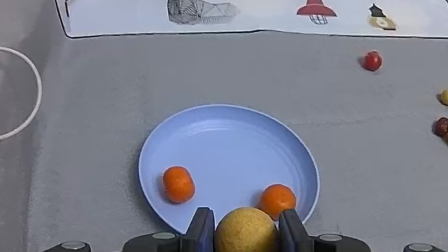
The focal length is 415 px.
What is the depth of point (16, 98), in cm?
34.7
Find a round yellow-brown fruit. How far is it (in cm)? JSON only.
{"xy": [246, 244], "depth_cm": 12.6}
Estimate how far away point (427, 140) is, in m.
0.557
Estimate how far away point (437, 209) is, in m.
0.470
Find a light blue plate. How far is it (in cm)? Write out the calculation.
Position in the image: (227, 136)
Edge pixels: (137, 173), (313, 157)
Size in pixels = sqrt((313 - 137)**2 + (173 - 157)**2) = 177 px
Real size ~ 19.6 cm
Distance = focal length * real size / size in pixels = 415 * 19.6 / 177 = 46.0 cm
